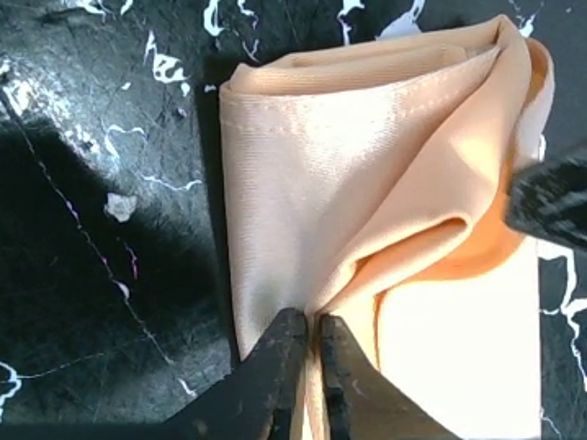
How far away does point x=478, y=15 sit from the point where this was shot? I'd estimate 17.0 cm.
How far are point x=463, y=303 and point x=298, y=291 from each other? About 4.5 cm.
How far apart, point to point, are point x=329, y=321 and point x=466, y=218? My estimate is 3.6 cm.
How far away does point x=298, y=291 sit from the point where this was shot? 14.0 cm from the camera.
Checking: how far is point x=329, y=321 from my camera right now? I'd say 13.3 cm.
